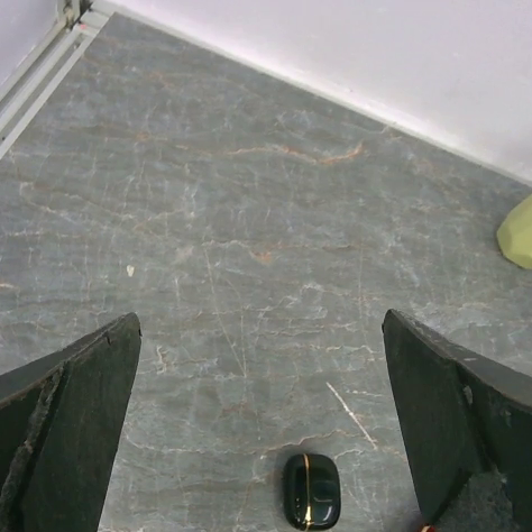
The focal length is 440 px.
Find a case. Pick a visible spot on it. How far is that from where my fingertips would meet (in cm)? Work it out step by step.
Where the fingertips would meet: at (261, 323), depth ≈ 14.9 cm
Case: at (311, 492), depth ≈ 32.3 cm
Forward = object depth − fingertip depth = 32.3 − 14.9 = 17.4 cm
Right of the fingertips ≈ 3.5 cm
Down from the fingertips ≈ 14.7 cm
Straight-line distance = √(forward² + right² + down²) = √(17.4² + 3.5² + 14.7²) = 23.0 cm
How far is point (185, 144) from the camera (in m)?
0.473
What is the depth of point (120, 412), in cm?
13.0
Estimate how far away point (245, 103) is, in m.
0.528
